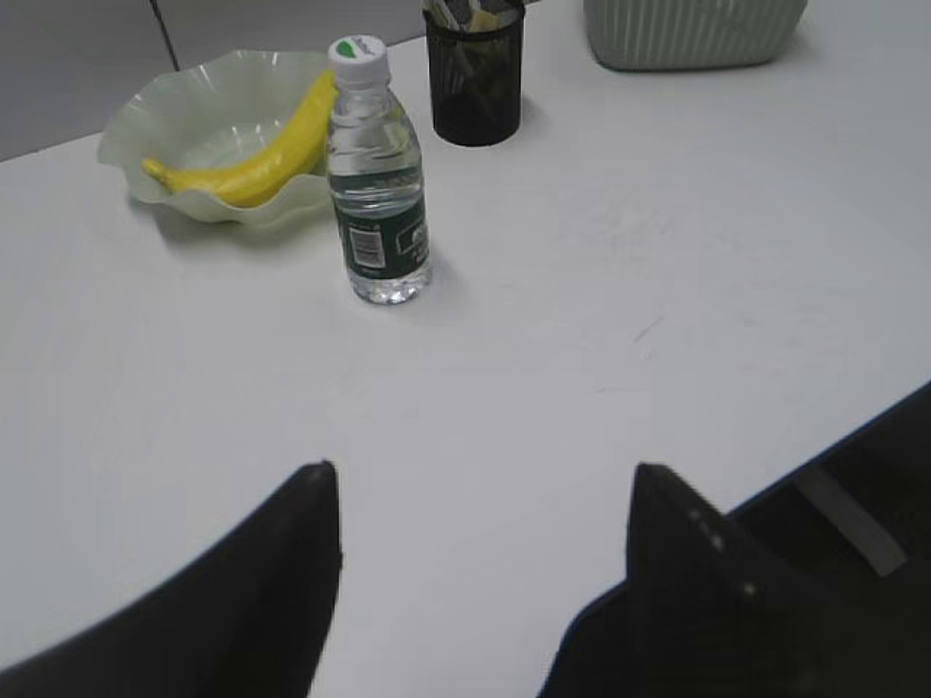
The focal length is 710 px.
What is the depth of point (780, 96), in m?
0.653
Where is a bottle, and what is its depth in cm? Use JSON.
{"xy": [373, 149], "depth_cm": 40.7}
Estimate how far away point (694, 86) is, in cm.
66.9
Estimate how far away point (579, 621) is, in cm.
34.6
